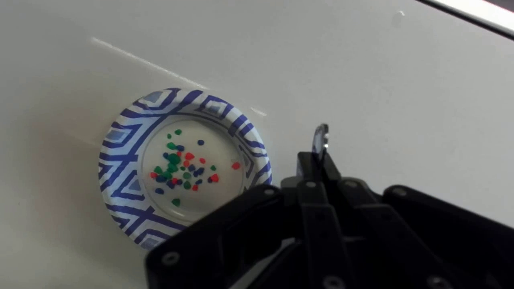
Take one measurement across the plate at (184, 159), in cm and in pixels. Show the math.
Actual span ≈ 14.2 cm
Edges: (103, 196), (247, 118)
Span in pixels = √((247 - 103)² + (196 - 118)²) = 164 px
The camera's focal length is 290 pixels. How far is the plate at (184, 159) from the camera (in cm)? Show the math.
Distance = focal length × actual span / span in pixels = 290 × 14.2 / 164 = 25.1 cm
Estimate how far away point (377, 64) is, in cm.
25.1
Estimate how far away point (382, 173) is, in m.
0.267
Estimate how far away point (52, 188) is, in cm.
30.7
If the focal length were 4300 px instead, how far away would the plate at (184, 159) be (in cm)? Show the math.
Distance = focal length × actual span / span in pixels = 4300 × 14.2 / 164 = 372.3 cm
